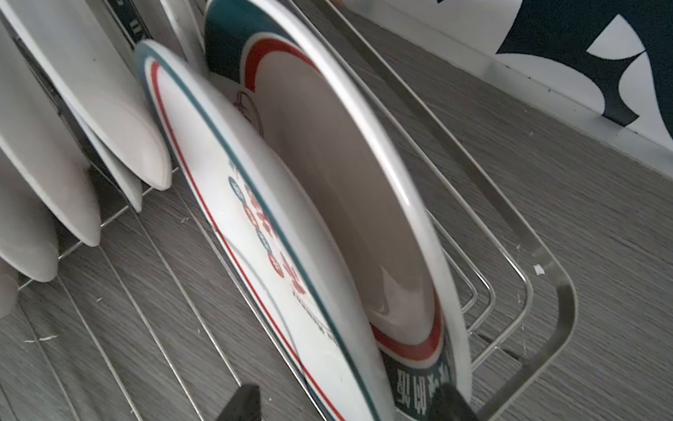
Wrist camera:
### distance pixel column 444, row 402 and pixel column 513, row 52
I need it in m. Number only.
0.302

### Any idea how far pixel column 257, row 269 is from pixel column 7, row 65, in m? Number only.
0.143

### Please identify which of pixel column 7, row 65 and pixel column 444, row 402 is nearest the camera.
pixel column 444, row 402

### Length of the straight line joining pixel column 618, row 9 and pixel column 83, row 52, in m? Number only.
0.302

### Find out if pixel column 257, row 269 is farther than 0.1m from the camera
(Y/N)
Y

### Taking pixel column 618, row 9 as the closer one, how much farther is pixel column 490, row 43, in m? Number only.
0.080

